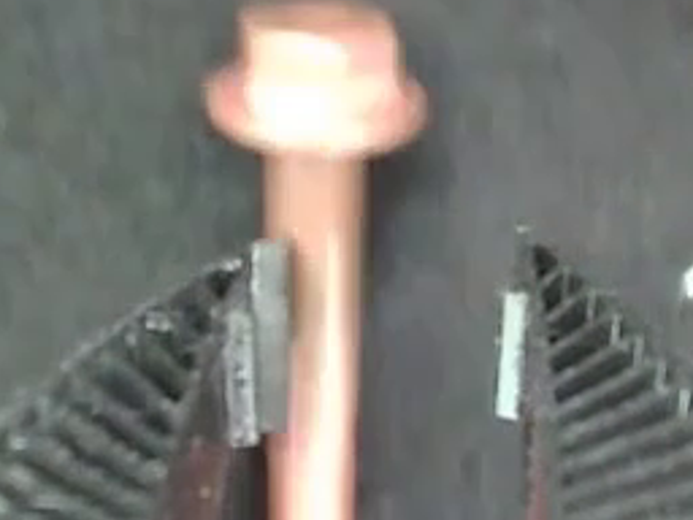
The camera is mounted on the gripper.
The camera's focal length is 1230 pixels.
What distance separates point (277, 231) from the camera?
Around 11.9 cm
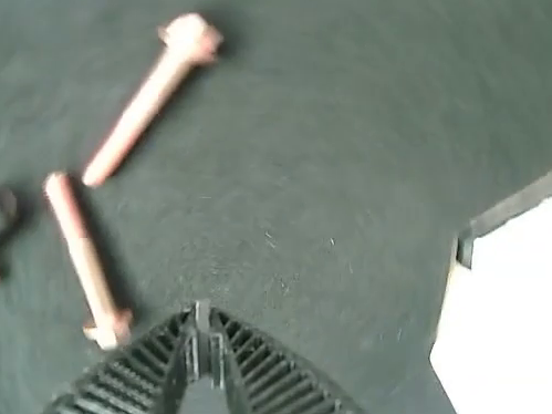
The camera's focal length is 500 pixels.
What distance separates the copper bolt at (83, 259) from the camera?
Around 22.0 cm
